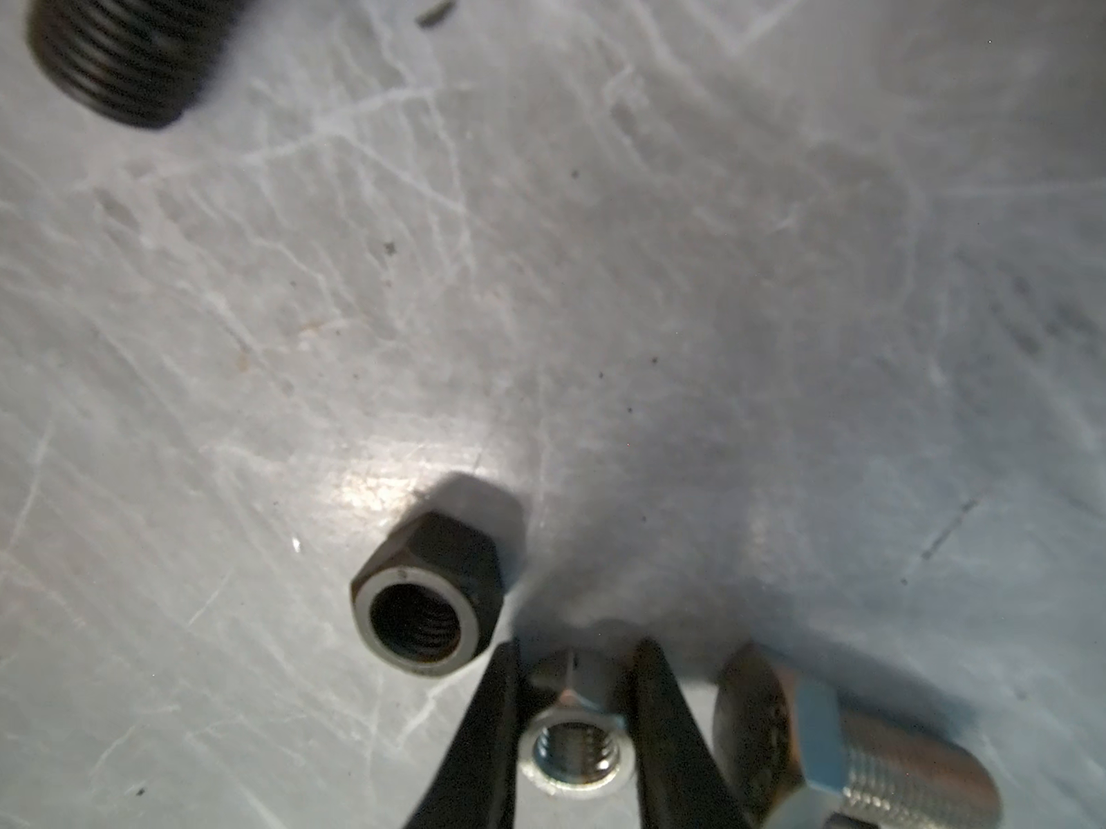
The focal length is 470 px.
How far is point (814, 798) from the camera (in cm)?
7.1
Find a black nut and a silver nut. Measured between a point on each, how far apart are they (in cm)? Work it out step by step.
Black nut: at (439, 637), depth: about 8.5 cm
Silver nut: at (577, 747), depth: about 9.2 cm
Offset in the image plane: about 3.5 cm
Depth offset = 9.2 - 8.5 = 0.7 cm
Total distance = sqrt(offset in the image plane^2 + depth offset^2) = sqrt(3.5^2 + 0.7^2) = 3.6 cm
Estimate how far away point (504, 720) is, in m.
0.073
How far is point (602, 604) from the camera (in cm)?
9.3
